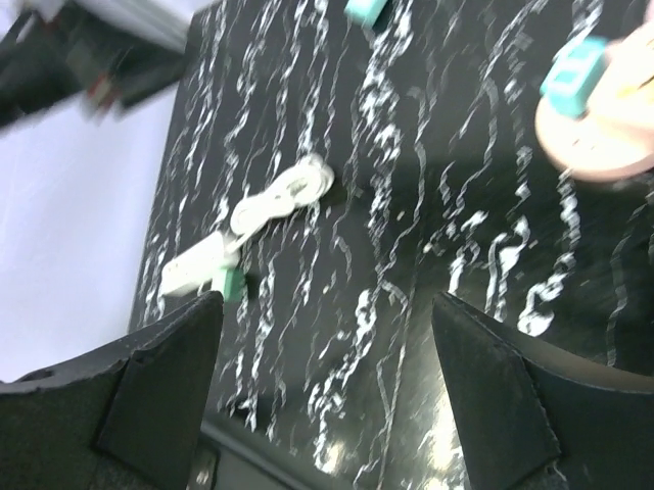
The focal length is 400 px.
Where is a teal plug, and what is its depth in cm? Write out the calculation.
Pixel: (228, 281)
Endpoints: (228, 268), (228, 301)
Size in pixels = 301 - 268 = 33 px
Real size: about 4.6 cm
Distance from the camera = focal length * real size / size in pixels = 400 * 4.6 / 33 = 55.8 cm
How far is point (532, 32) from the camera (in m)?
0.375
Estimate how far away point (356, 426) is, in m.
0.424
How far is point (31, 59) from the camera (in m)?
0.307
